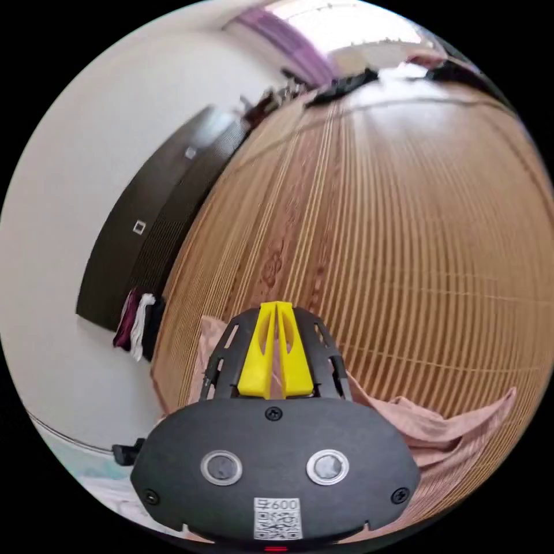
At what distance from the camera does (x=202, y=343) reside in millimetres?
266
